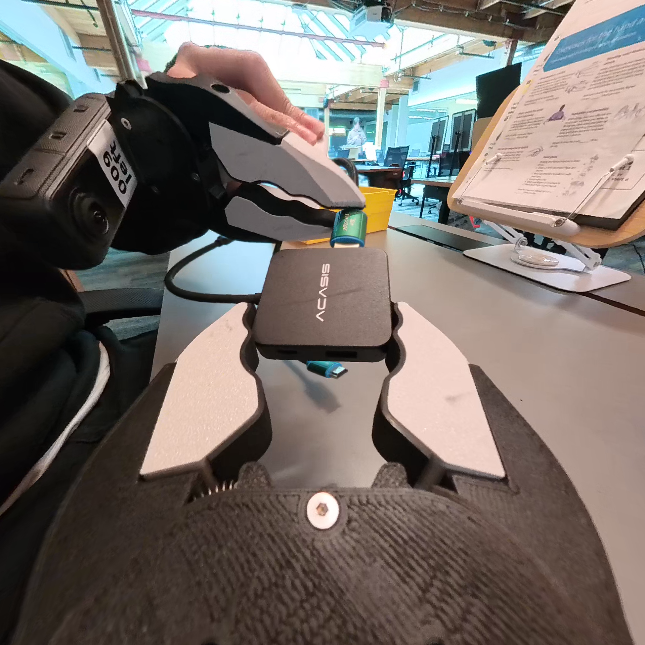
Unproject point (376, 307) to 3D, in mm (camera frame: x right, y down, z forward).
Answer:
(23, -7, 117)

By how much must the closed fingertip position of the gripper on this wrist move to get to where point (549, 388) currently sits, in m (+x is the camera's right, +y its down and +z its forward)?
(0.207, 0.068, 0.102)

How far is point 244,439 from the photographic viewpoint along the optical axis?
0.223 feet

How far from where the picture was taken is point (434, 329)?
107 mm

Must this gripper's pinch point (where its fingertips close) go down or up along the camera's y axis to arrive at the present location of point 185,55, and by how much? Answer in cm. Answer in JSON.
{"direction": "up", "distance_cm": 15.0}

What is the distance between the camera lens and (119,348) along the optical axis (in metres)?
0.374

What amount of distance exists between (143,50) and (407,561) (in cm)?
703.4

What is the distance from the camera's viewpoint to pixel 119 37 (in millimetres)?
3590

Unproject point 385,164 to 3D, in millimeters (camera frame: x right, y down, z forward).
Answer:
(972, -2440, 4177)

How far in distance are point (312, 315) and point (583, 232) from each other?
16.72 inches

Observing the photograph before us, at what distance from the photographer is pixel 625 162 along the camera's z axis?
0.321 meters

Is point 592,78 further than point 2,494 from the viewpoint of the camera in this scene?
Yes

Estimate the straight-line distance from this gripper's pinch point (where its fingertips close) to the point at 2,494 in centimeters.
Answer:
29.4

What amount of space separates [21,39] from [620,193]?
644.5 centimetres

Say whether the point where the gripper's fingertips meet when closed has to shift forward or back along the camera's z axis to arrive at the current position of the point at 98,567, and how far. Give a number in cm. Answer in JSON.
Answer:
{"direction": "back", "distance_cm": 9.8}

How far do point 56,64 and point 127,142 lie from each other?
6673 millimetres

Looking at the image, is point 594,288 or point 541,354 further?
point 594,288

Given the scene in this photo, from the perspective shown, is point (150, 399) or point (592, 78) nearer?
point (150, 399)

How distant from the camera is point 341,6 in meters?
4.215

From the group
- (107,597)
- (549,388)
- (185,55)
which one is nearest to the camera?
(107,597)

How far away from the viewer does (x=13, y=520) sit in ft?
0.687

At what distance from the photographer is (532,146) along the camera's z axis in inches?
16.86

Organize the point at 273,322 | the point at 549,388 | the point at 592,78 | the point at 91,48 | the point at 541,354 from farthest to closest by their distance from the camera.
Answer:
1. the point at 91,48
2. the point at 592,78
3. the point at 541,354
4. the point at 549,388
5. the point at 273,322

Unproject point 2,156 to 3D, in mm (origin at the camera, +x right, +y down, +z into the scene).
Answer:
(-268, -139, 227)

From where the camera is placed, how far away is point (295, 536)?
0.047 meters

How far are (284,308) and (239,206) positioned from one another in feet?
0.330

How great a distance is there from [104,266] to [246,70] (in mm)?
3227
